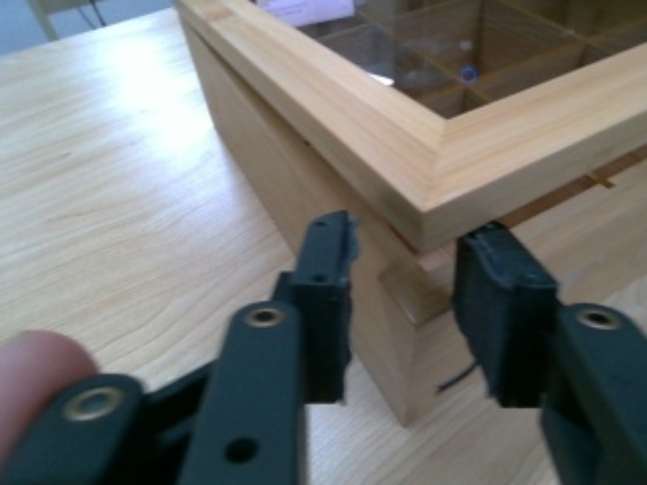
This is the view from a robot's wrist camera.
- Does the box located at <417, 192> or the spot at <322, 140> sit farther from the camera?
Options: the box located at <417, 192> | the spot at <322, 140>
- the spot at <322, 140>
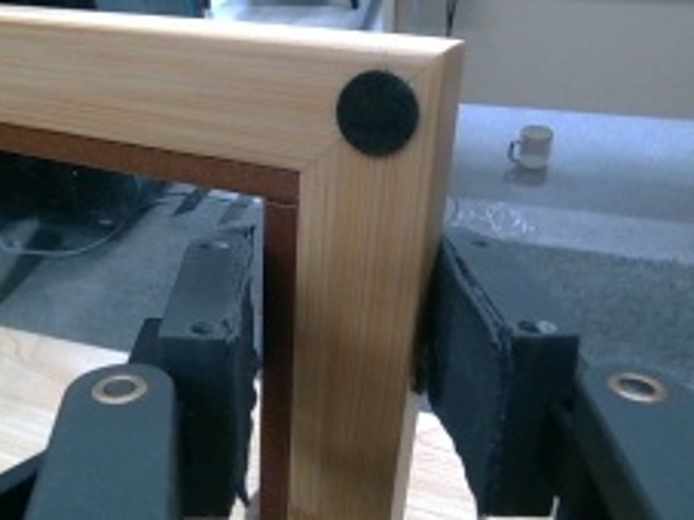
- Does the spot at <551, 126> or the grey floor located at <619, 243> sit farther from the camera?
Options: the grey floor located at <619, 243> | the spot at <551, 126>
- the spot at <551, 126>
